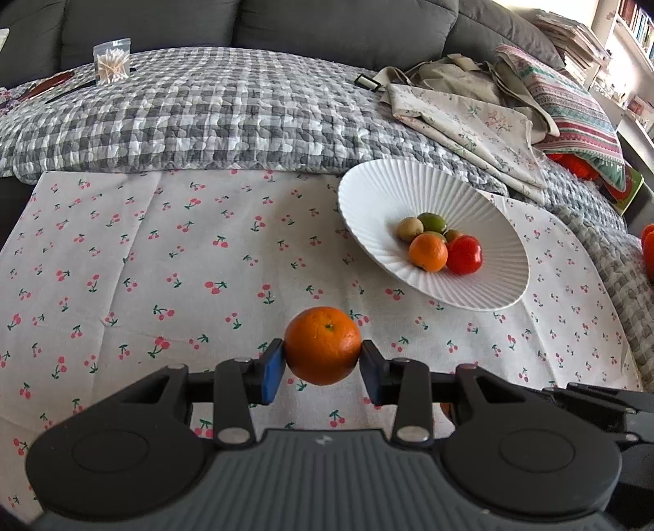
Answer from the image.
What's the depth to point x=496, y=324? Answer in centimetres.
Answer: Depth: 26.4 centimetres.
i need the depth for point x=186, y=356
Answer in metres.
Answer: It's 0.194 metres away.
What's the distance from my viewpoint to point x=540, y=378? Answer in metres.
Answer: Close to 0.230 metres.
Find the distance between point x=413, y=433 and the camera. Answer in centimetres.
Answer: Roughly 5.8 centimetres from the viewpoint.
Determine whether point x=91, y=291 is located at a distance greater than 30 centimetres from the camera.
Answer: no
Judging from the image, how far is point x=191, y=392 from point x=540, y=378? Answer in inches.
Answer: 11.8 inches or so.
